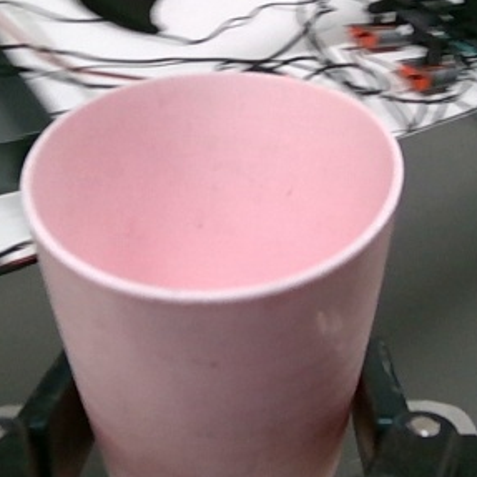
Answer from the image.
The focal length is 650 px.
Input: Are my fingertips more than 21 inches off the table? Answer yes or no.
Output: no
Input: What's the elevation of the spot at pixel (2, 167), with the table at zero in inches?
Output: It's 1 inch up.
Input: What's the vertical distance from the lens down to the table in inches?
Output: It's 16 inches up.
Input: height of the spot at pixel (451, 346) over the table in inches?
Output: Its height is 0 inches.
